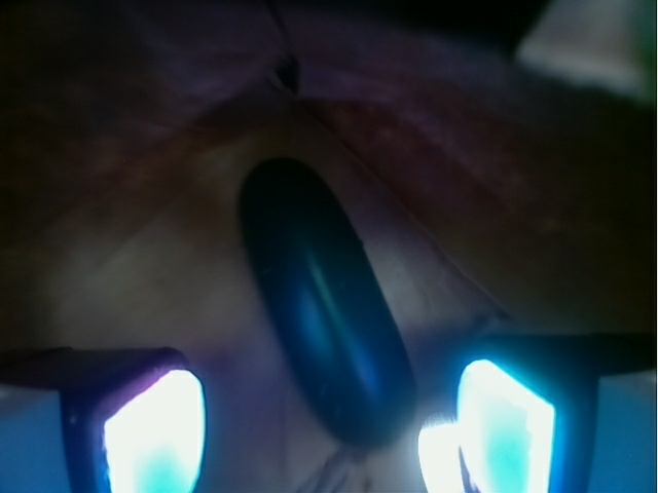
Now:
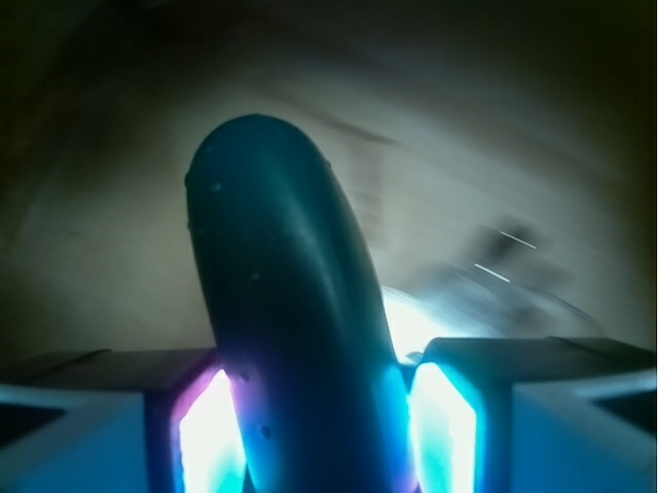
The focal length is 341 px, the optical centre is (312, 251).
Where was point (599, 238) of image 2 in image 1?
out of view
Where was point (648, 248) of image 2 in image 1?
out of view
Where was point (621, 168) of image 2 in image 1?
out of view
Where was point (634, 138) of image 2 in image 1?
out of view
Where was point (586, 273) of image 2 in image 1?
out of view
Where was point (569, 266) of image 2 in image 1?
out of view
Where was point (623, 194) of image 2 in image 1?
out of view
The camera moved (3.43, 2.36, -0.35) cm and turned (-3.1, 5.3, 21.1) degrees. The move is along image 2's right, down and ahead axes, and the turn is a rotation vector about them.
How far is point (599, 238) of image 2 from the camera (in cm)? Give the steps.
Same point in image 1: out of view, so can't triangulate
Depth by eye ≈ 10.6 cm
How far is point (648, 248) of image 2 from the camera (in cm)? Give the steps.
Same point in image 1: out of view, so can't triangulate
Depth by eye ≈ 10.7 cm
